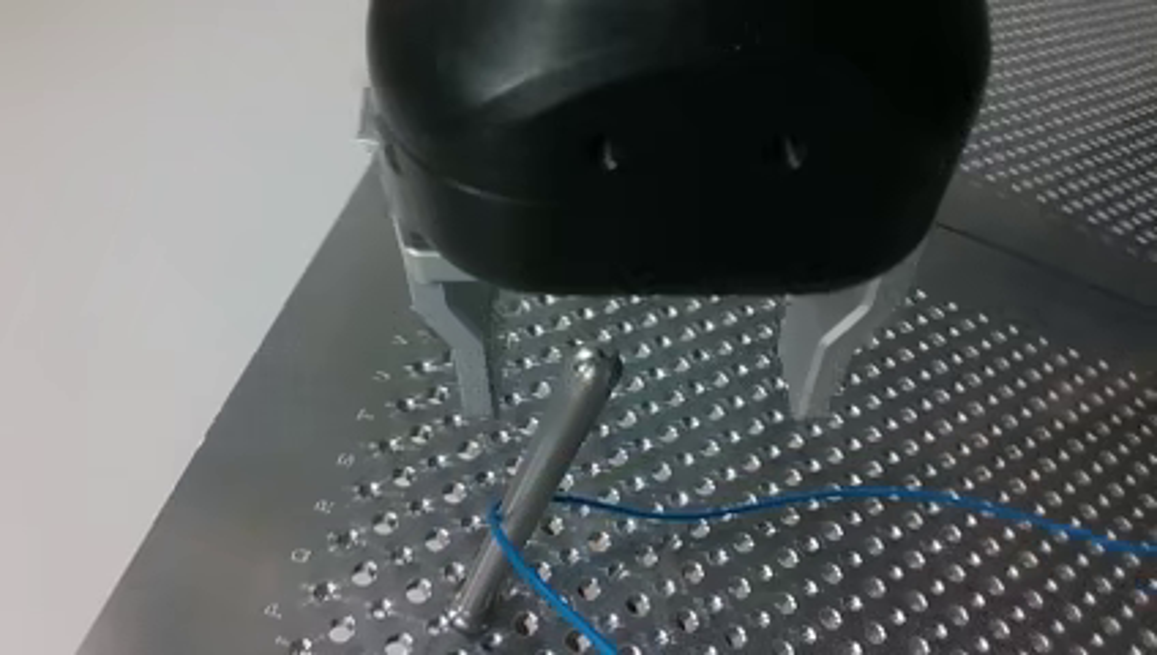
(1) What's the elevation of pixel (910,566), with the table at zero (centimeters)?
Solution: About 0.0cm.
